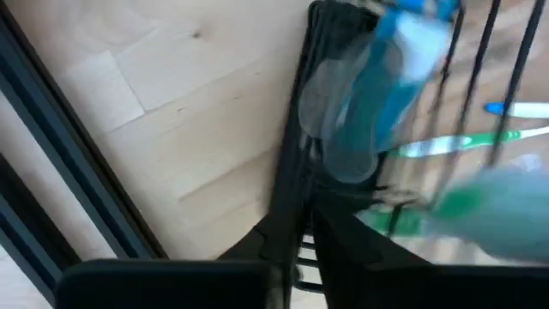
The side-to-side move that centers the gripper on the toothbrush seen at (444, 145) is 13.0 centimeters right.
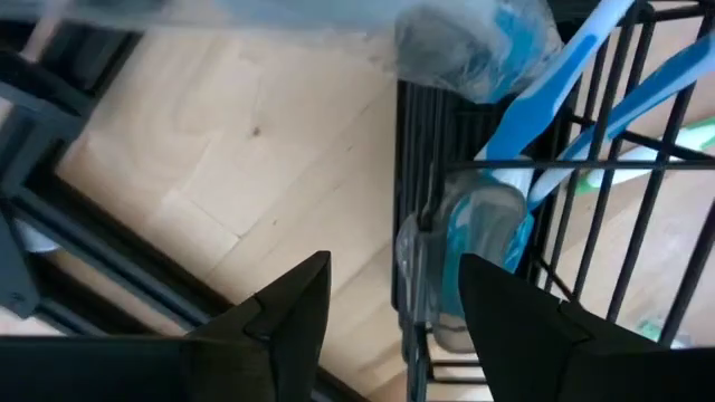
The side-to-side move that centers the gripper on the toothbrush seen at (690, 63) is 6.8 centimeters right.
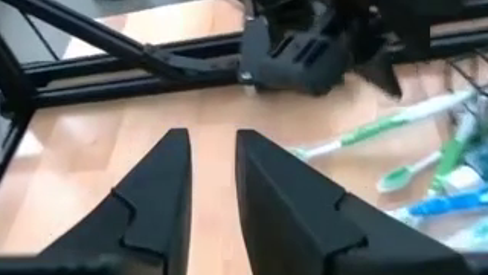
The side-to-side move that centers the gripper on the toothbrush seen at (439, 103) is 21.5 centimeters right.
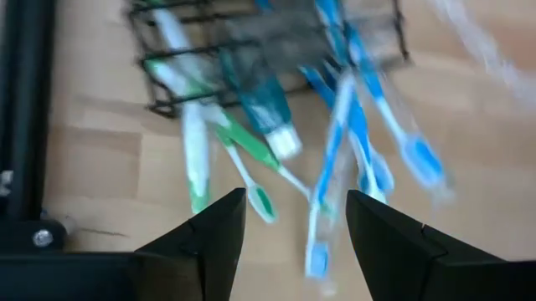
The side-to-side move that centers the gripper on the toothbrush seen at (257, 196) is 2.0 centimeters left.
